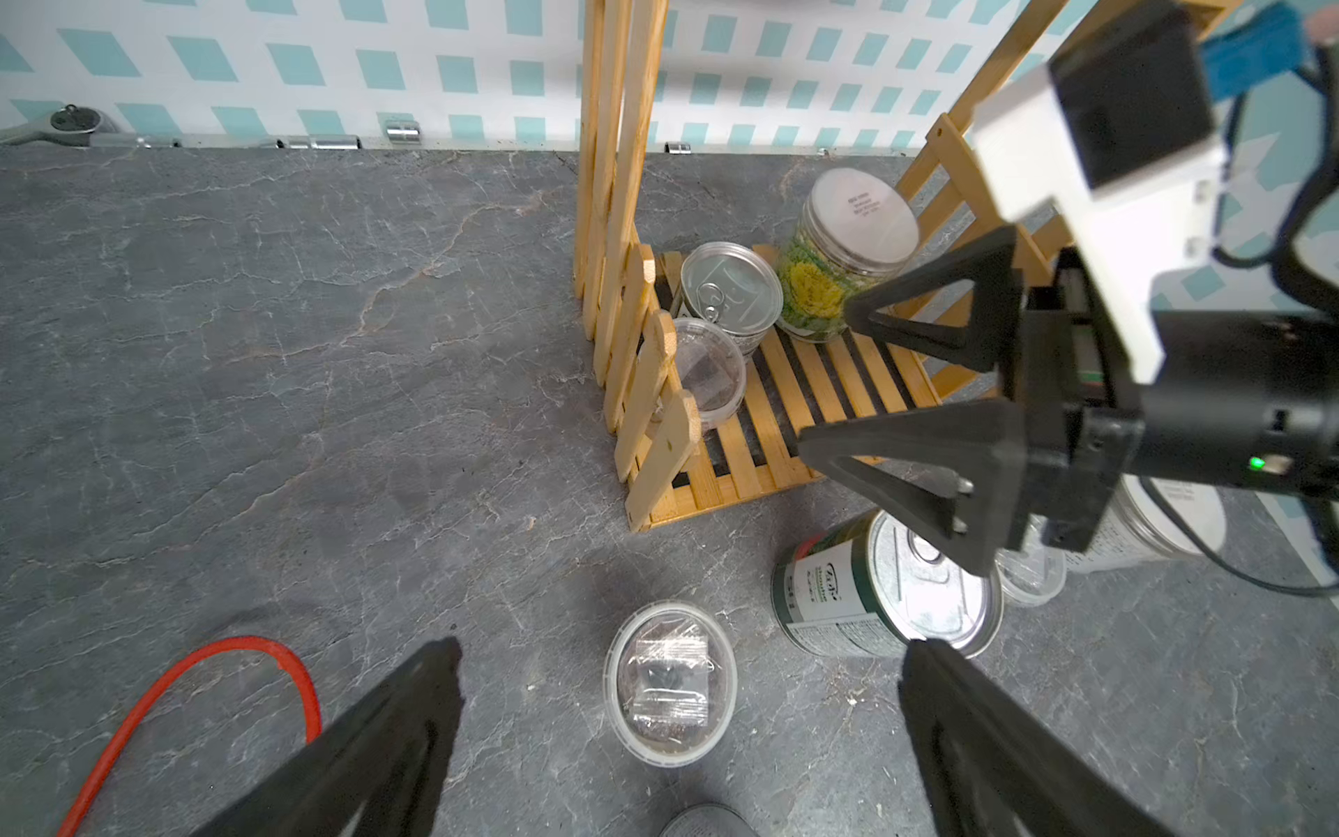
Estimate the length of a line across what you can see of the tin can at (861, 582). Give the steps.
Actual size ≈ 12.7 cm
Edge pixels: (773, 582), (1000, 584)
Size in pixels = sqrt((1000 - 773)^2 + (584 - 582)^2) = 227 px
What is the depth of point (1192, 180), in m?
0.117
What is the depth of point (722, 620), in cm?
31.3
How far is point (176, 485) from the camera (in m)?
0.274
